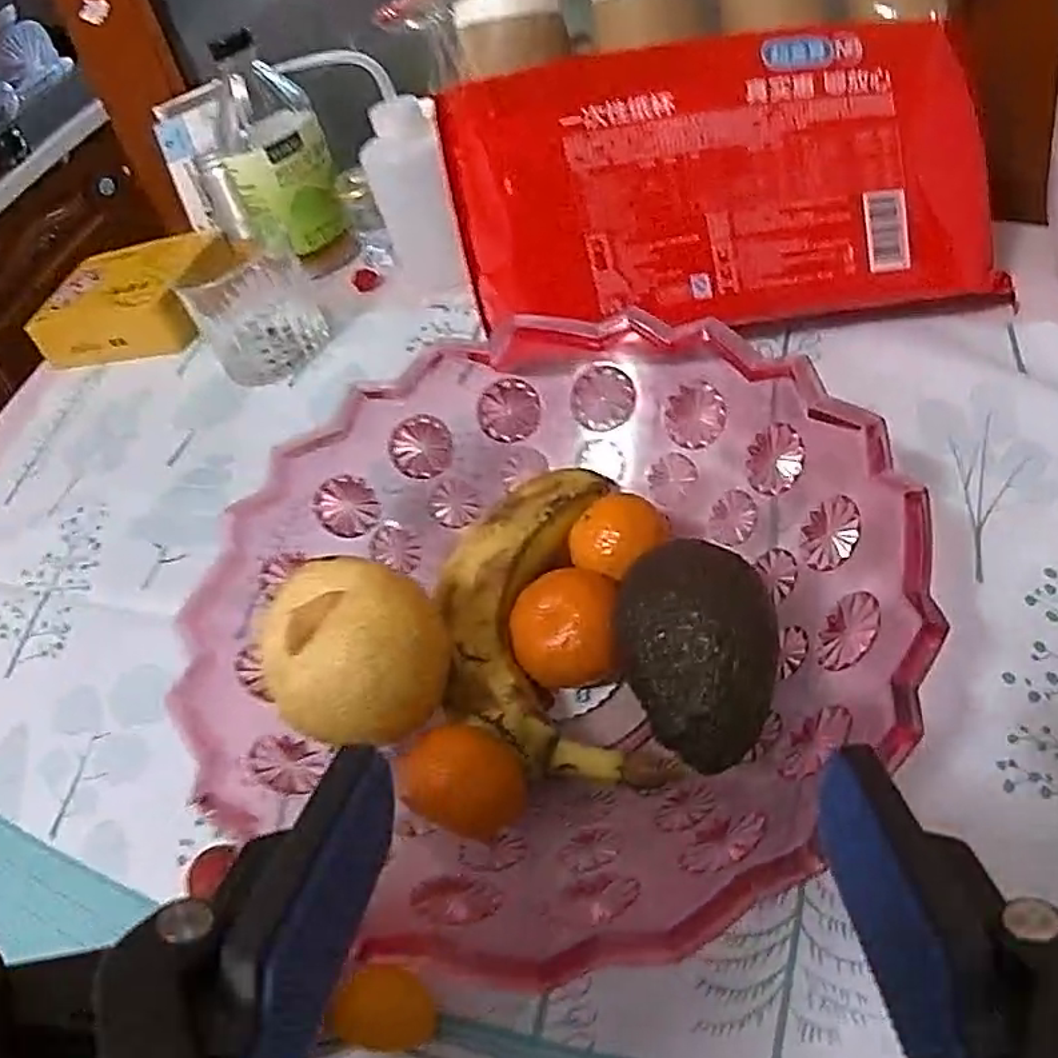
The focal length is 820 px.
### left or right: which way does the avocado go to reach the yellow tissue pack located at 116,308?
left

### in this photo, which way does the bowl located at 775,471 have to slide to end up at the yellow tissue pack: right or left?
left

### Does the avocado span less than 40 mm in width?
no

